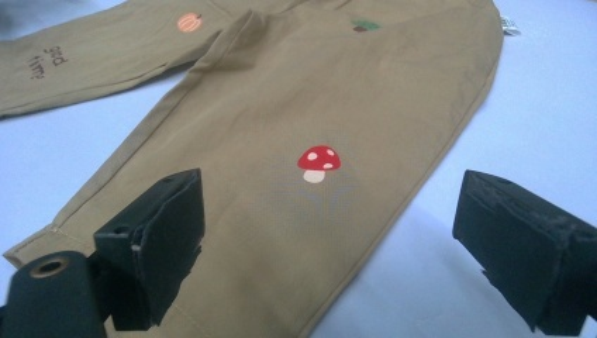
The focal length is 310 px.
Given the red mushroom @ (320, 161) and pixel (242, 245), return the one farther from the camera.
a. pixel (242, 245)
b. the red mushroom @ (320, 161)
b. the red mushroom @ (320, 161)
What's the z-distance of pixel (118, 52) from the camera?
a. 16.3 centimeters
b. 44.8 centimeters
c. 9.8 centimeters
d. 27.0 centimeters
d. 27.0 centimeters
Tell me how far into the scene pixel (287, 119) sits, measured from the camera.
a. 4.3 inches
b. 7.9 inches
b. 7.9 inches
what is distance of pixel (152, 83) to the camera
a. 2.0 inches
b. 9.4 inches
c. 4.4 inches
b. 9.4 inches
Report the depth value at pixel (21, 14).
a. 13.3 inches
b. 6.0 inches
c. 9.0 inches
a. 13.3 inches
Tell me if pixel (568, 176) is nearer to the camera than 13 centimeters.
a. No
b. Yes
a. No
